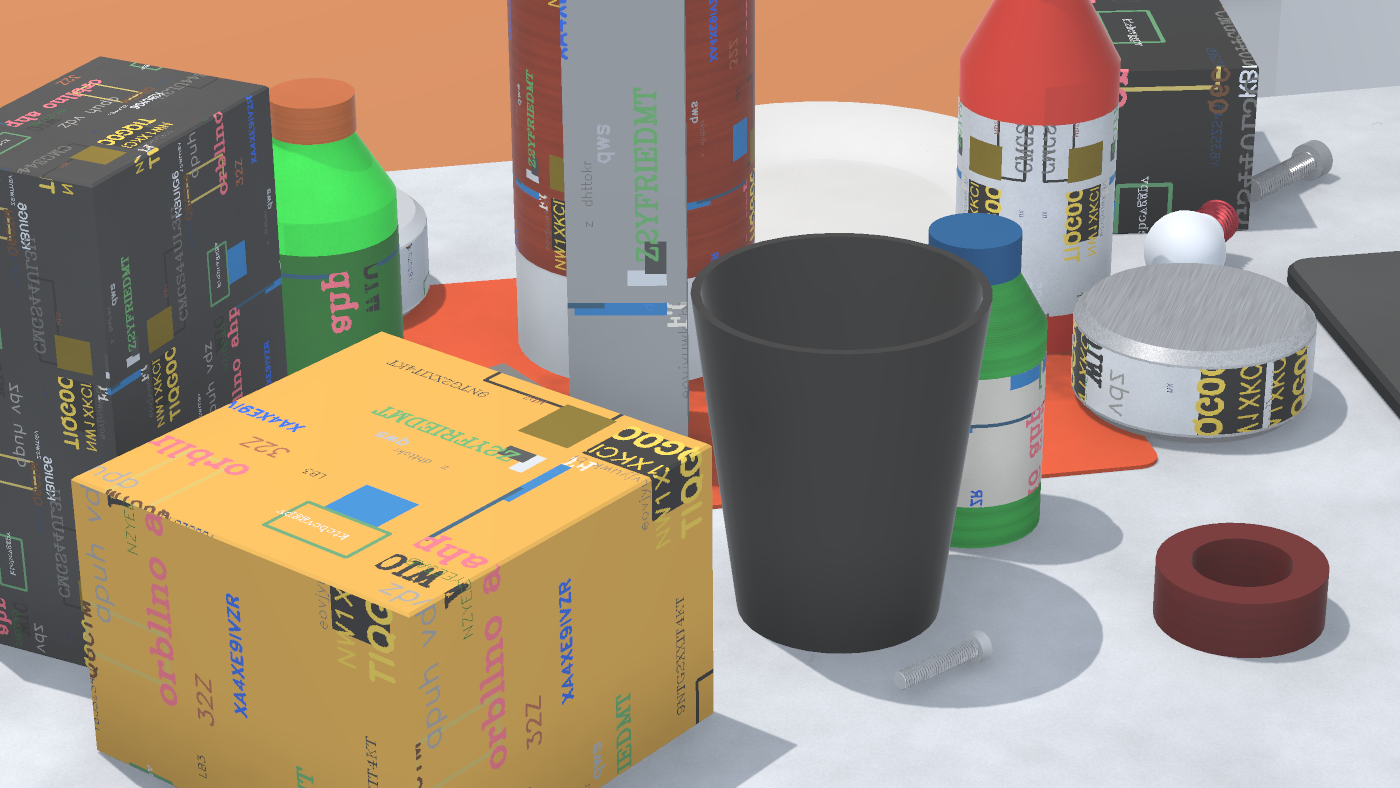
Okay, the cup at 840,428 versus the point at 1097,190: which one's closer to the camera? The cup at 840,428
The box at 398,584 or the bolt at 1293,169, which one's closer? The box
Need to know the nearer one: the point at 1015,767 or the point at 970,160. The point at 1015,767
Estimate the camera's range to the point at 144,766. 38.9 inches
